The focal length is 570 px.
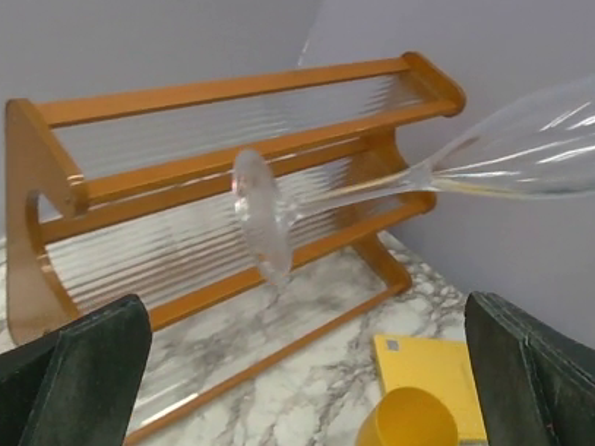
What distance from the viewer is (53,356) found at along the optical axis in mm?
101

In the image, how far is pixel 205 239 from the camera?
2.658 feet

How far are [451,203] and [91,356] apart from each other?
0.849 metres

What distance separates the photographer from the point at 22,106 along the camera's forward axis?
1.368ft

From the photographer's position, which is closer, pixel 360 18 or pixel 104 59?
pixel 104 59

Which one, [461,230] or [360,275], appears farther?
[461,230]

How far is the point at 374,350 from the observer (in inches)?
30.01

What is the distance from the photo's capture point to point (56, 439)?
10.0 centimetres

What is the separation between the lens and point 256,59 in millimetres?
887

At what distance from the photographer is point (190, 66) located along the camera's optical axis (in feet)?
2.548

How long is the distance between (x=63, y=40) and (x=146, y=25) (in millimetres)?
104

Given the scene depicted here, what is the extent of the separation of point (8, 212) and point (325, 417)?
15.96 inches

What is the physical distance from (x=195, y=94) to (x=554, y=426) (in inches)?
18.80

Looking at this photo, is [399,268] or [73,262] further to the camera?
[399,268]

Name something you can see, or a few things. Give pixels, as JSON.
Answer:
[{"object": "wine glass", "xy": [565, 146]}]

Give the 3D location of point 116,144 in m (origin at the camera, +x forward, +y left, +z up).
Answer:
(0.478, 0.147, 0.064)

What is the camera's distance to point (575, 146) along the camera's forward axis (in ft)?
0.764

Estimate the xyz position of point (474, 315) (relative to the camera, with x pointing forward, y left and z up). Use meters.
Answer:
(0.139, -0.044, -0.023)
